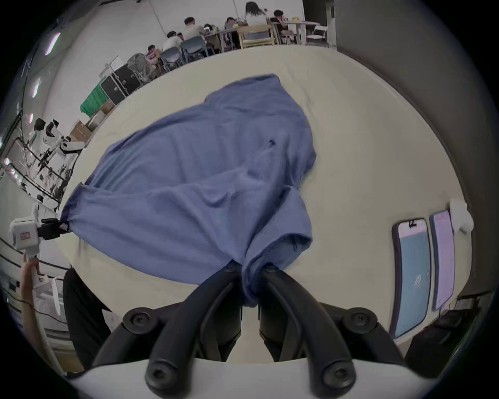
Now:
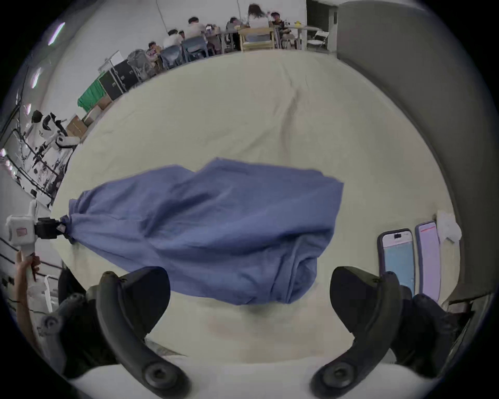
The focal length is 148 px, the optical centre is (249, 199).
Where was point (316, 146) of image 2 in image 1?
[323, 135]
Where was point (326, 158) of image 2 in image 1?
[334, 147]
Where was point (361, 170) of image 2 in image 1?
[371, 159]
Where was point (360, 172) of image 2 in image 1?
[370, 161]
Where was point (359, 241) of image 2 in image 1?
[374, 231]
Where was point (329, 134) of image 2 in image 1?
[336, 123]
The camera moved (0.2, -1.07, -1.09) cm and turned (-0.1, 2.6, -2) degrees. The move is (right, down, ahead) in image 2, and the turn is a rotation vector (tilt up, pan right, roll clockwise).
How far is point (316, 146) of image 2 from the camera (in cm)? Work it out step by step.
Match in image 1: (323, 135)
Lens distortion: too large to triangulate
Estimated depth: about 23.6 cm
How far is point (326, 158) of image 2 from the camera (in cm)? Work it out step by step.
Match in image 1: (334, 147)
Lens distortion: too large to triangulate
Estimated depth: about 22.3 cm
